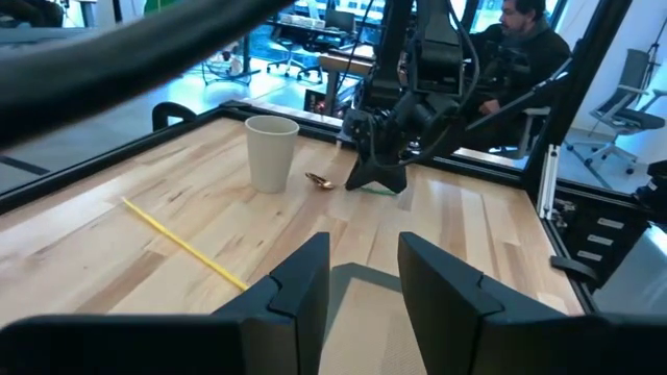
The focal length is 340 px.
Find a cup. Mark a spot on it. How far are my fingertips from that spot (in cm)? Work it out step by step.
Where the fingertips would meet: at (367, 250), depth ~ 11.0 cm
Cup: at (272, 168), depth ~ 54.5 cm
Ahead = object depth - fingertip depth = 54.5 - 11.0 = 43.5 cm
Right of the fingertips ~ -11.2 cm
Down from the fingertips ~ -5.6 cm
Distance = sqrt(ahead**2 + right**2 + down**2) = sqrt(43.5**2 + (-11.2)**2 + (-5.6)**2) = 45.3 cm
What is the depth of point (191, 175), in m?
0.58
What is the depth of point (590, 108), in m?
3.81
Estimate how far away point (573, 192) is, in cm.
70.9
